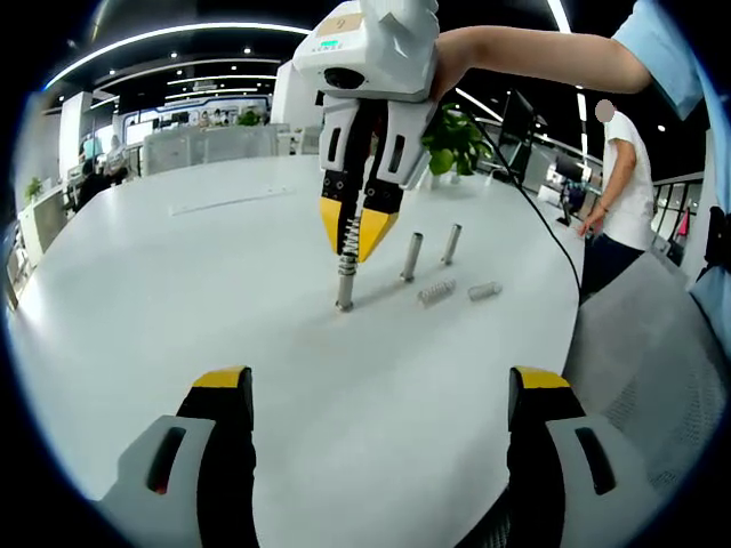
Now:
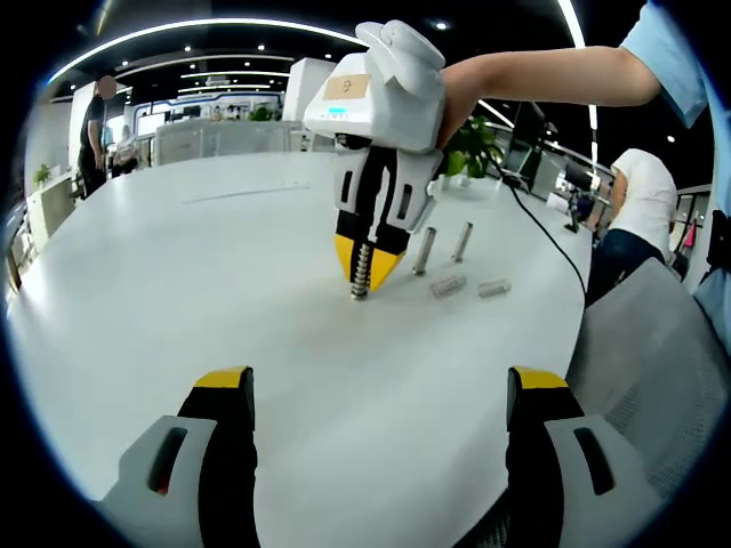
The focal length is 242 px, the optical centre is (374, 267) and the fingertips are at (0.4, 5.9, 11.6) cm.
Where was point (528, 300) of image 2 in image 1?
[520, 301]
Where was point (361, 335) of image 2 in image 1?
[352, 345]
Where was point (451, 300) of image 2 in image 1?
[442, 305]
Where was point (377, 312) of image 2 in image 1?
[369, 320]
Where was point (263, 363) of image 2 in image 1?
[260, 371]
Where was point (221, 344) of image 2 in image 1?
[215, 355]
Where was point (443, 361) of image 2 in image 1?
[434, 368]
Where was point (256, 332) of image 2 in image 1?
[250, 343]
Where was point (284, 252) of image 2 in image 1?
[275, 262]
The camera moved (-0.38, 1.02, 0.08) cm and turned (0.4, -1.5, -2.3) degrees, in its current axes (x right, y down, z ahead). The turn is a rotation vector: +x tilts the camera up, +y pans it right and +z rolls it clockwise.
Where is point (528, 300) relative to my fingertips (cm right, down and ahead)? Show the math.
Match in image 1: (520, 301)
Lens distortion: too large to triangulate
Depth by eye ≈ 28.5 cm
Right of the camera ≈ 21.3 cm
Down from the camera ≈ 4.7 cm
Offset = (right, down, depth) − fingertips = (21.3, 4.7, 28.5) − (0.4, 5.9, 11.6) = (20.9, -1.2, 16.9) cm
If I closed now, would that point be between the fingertips? no
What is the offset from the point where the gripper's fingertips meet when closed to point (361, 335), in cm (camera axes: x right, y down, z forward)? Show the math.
Match in image 1: (352, 345)
Lens distortion: too large to triangulate
Depth by eye ≈ 19.6 cm
Right of the camera ≈ -1.1 cm
Down from the camera ≈ 5.7 cm
Offset = (right, down, depth) − fingertips = (-1.1, 5.7, 19.6) − (0.4, 5.9, 11.6) = (-1.5, -0.2, 8.0) cm
If I closed now, would that point be between the fingertips? no
